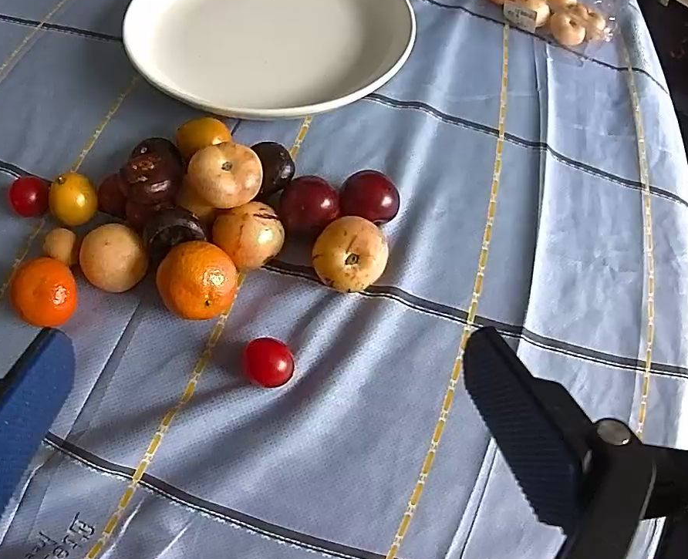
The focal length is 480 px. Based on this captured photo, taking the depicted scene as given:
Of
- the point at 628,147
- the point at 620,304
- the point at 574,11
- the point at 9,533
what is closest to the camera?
the point at 9,533

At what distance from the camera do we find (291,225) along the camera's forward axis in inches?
11.60

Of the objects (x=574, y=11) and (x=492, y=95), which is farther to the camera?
(x=574, y=11)

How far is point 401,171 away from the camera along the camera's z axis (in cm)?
34.5

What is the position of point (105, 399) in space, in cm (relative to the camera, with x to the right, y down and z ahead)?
(-14.2, 7.9, 25.9)

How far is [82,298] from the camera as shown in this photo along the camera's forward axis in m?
0.280

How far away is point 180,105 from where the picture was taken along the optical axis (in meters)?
0.345

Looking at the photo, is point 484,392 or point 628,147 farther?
point 628,147

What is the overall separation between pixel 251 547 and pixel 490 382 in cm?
20.6

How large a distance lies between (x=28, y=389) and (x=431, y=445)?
241 mm

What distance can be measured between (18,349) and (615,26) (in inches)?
26.89

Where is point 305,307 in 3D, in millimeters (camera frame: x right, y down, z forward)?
(-24, 18, 299)

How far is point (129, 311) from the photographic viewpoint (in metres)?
0.282

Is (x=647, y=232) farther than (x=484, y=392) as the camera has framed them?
Yes

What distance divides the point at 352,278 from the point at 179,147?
15.1 cm

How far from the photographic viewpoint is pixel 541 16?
412 millimetres

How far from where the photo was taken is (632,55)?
43.4 centimetres

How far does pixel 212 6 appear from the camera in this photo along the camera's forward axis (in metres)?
0.384

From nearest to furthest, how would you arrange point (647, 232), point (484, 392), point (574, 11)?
point (484, 392) < point (647, 232) < point (574, 11)

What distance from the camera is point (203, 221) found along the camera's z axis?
0.285 metres

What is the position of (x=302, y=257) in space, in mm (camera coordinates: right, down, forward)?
(-27, -15, 311)

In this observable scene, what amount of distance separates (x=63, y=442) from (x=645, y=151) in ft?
1.739

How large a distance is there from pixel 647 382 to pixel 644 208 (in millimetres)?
153
